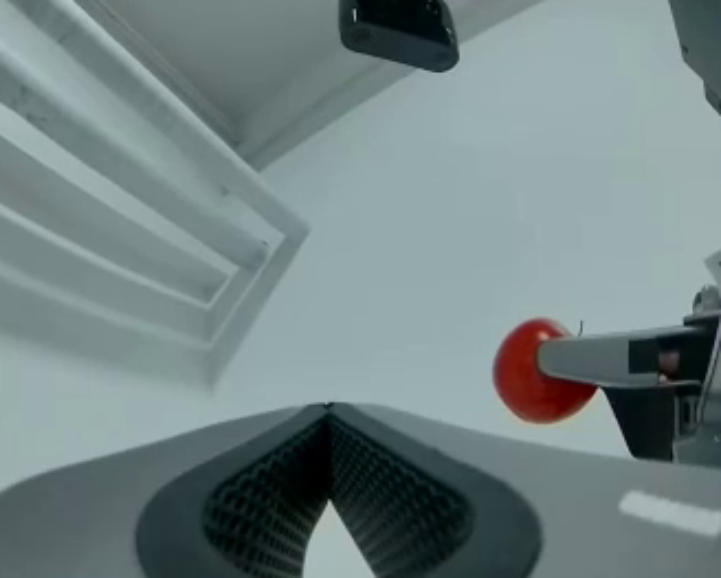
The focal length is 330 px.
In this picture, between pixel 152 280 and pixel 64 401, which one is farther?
pixel 152 280

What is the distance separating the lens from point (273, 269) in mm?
1168

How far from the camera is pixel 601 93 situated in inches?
29.91

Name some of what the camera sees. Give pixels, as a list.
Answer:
- apple (530, 372)

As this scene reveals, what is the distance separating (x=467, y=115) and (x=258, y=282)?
93.8 cm

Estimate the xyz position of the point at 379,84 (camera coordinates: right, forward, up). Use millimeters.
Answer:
(95, 1315, 909)

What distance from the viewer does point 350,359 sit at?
922 millimetres

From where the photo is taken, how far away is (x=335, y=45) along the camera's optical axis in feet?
4.888

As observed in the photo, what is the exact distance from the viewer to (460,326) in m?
0.810

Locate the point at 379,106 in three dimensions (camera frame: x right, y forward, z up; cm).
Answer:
(8.5, 123.9, 74.7)

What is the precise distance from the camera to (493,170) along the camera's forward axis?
883mm

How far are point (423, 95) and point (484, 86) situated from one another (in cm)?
24.5

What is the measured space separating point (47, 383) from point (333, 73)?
1744 mm

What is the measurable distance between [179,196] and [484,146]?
0.926 m

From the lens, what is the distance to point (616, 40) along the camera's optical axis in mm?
767

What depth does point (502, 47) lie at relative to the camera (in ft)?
3.243

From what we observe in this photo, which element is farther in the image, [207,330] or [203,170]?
[207,330]

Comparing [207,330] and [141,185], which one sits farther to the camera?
[207,330]
